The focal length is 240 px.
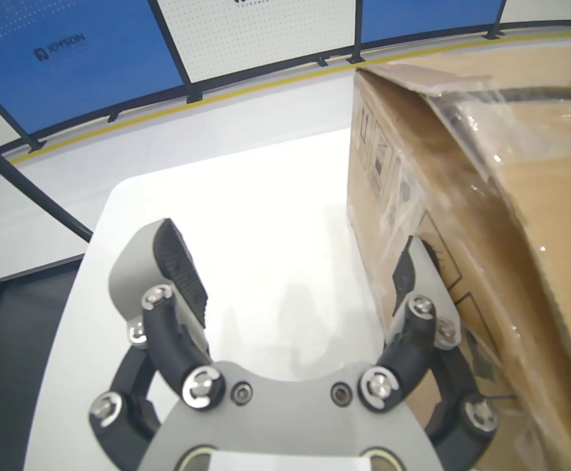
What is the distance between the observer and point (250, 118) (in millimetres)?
1662

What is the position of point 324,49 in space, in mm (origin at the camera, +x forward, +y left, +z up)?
(1928, -330, 1599)

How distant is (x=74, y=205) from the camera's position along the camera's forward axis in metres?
1.390

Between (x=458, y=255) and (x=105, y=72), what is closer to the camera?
(x=458, y=255)

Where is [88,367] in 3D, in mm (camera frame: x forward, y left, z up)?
(237, 201, -134)

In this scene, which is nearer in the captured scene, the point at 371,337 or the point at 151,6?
the point at 371,337

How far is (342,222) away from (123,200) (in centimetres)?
34.9

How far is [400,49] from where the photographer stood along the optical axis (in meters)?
2.006

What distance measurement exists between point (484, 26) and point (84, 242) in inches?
144.23

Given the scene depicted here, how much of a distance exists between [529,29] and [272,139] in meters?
3.085

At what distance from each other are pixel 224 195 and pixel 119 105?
224.6cm

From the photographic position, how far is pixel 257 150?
402mm

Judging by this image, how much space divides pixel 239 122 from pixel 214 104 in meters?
0.423

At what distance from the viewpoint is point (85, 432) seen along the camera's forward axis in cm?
20.3

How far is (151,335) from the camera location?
7.3 centimetres

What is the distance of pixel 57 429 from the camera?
0.207 meters

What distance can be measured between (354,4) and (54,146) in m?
2.730

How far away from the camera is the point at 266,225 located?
307mm

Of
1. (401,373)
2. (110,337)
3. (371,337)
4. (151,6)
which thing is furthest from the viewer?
(151,6)

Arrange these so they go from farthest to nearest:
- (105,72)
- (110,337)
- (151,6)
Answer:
1. (105,72)
2. (151,6)
3. (110,337)

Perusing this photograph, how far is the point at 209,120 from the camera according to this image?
173.4 cm

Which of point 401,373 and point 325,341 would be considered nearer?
point 401,373

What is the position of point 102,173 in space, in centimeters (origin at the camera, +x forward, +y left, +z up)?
(153.7, 121.8, 41.1)
